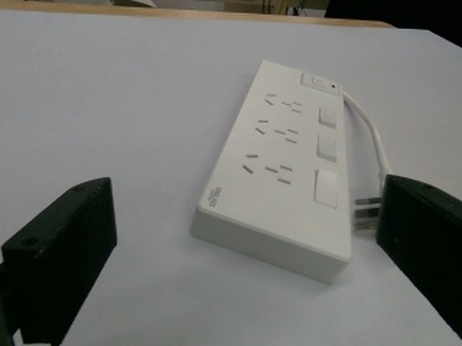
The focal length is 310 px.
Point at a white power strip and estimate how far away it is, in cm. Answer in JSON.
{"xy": [272, 214], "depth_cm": 17.1}
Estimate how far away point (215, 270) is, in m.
0.166
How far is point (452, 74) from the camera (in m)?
0.479
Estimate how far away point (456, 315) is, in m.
0.073
